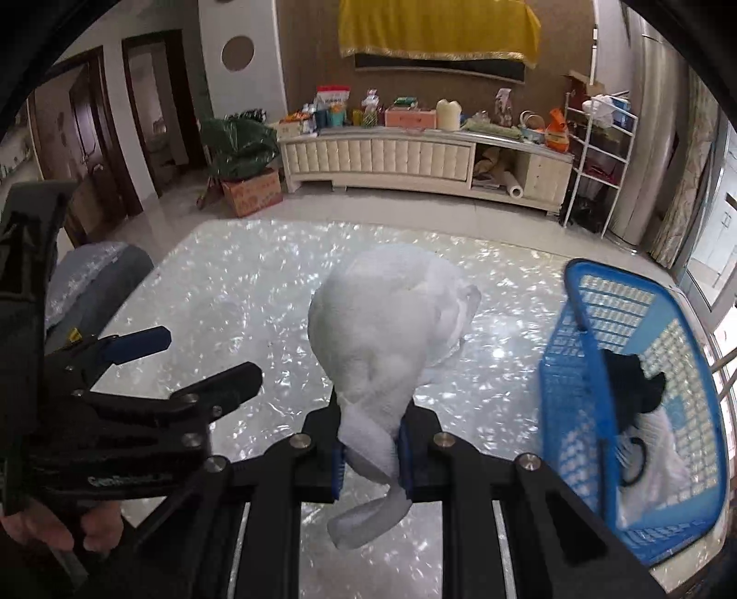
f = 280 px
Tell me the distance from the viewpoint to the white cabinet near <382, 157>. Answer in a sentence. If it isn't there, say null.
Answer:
The z-distance from the camera to the white cabinet near <382, 157> is 1382 mm.
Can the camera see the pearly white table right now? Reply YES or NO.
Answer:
YES
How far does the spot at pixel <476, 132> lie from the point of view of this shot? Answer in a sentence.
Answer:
From the lens, the spot at pixel <476, 132> is about 1181 mm away.
